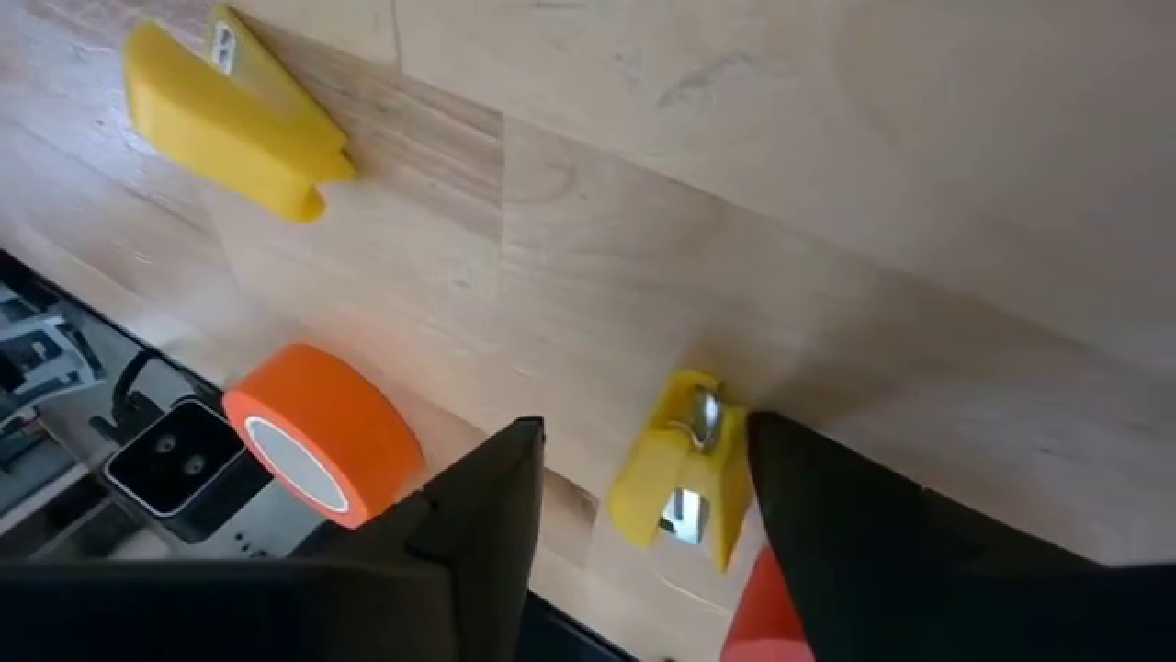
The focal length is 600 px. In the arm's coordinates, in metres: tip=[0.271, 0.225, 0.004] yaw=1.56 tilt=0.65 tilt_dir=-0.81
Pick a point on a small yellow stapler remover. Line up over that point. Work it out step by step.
Small yellow stapler remover: pixel (684, 482)
Going straight down, the gripper lands at: (647, 437)
Error right in the picture ≈ 0.010 m
Error up in the picture ≈ 0.001 m
Picture right, in the arm's axes = (cos(yaw), sin(yaw)) = (cos(1.56), sin(1.56)) = (0.011, 1.000)
Picture up, in the arm's axes = (-sin(yaw), cos(yaw)) = (-1.000, 0.011)
Move = error right × picture right + error up × picture up = 0.010 × (0.011, 1.000) + 0.001 × (-1.000, 0.011) = (-0.001, 0.010) m
New position = tip + move = (0.271, 0.225) + (-0.001, 0.010) = (0.270, 0.235) m
Length of the move = √((-0.001)² + 0.010²) = 0.010 m
Lined up before moving (within 0.02 m)? 0.010 < 0.02, so yes
